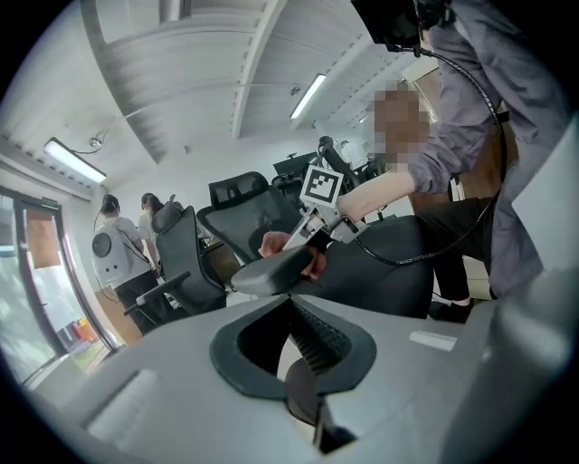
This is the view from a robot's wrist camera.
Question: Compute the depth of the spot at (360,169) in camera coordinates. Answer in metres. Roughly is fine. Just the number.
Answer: 1.5

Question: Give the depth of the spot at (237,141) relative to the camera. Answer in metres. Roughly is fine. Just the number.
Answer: 2.7

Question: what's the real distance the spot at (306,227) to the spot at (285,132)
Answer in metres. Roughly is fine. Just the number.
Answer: 4.0

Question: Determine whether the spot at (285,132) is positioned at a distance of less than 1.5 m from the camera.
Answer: no

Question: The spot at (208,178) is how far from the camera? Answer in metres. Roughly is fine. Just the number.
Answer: 2.4

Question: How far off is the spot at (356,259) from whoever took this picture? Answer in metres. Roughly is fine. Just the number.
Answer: 0.4

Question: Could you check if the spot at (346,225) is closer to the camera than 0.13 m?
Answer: no

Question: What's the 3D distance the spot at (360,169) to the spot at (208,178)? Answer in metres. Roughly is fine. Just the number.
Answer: 2.7

